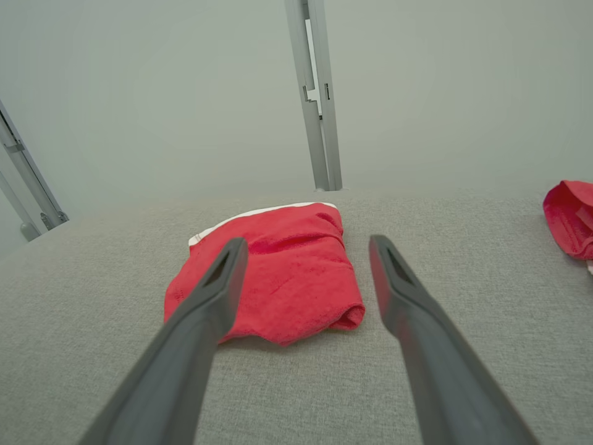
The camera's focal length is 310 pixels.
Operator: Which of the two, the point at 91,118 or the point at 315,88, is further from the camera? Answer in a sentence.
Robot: The point at 91,118 is more distant.
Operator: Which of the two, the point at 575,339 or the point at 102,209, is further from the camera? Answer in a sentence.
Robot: The point at 102,209 is more distant.
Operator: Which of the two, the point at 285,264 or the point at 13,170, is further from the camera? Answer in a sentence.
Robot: The point at 13,170 is more distant.
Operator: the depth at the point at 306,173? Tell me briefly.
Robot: 0.837 m or so.
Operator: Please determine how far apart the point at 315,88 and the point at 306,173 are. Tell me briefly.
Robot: Looks like 0.220 m.
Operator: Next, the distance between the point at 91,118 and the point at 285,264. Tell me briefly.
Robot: About 0.965 m.
